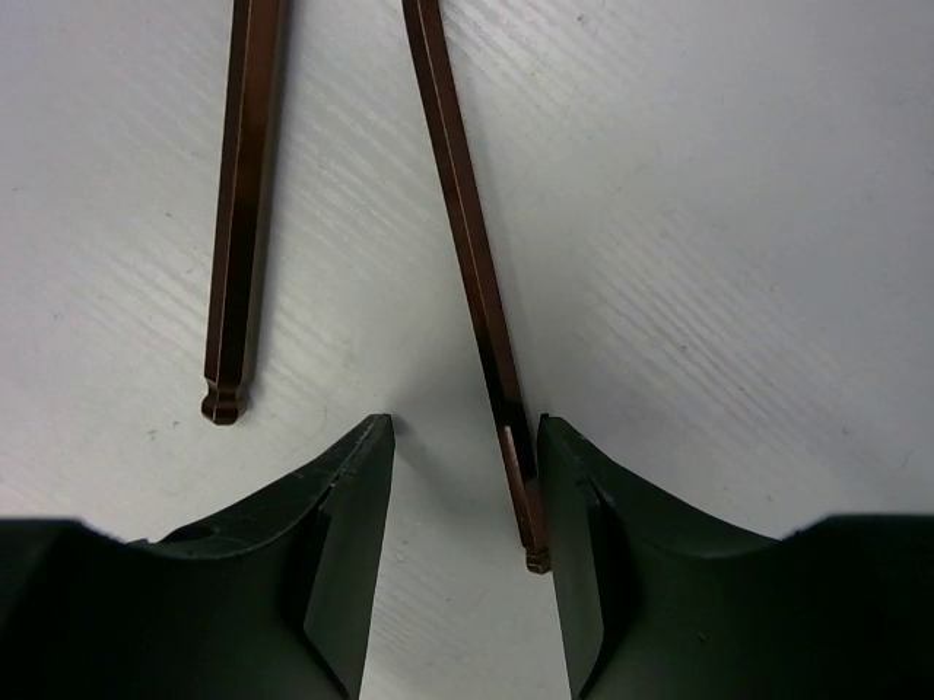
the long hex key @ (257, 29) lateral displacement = 4.5 centimeters left.
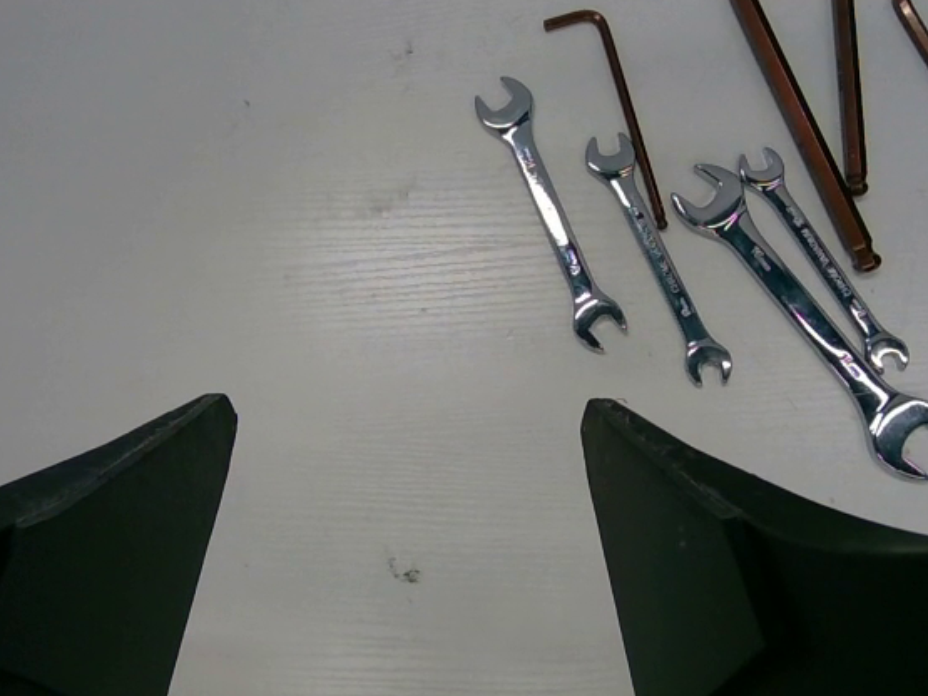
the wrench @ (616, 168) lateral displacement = 9.7 centimeters right.
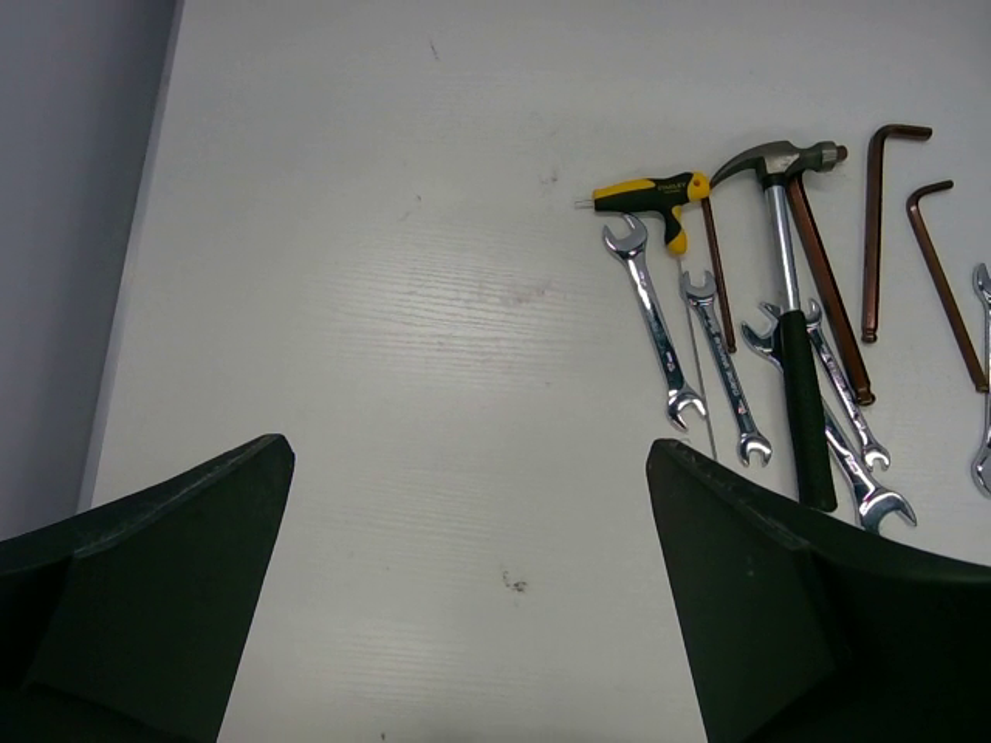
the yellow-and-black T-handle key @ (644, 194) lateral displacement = 10.7 centimeters right.
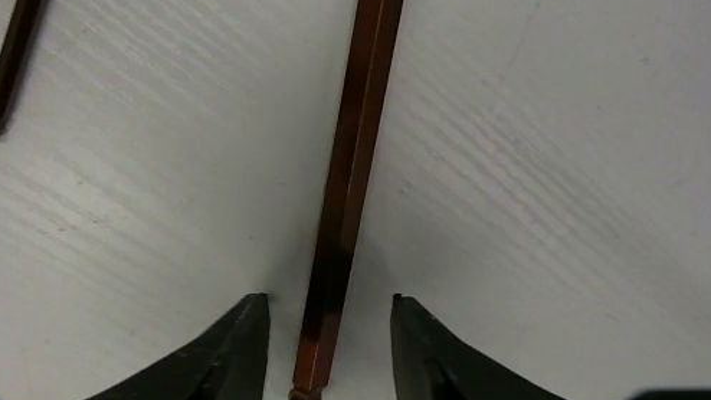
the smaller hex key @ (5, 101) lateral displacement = 7.5 centimeters left.
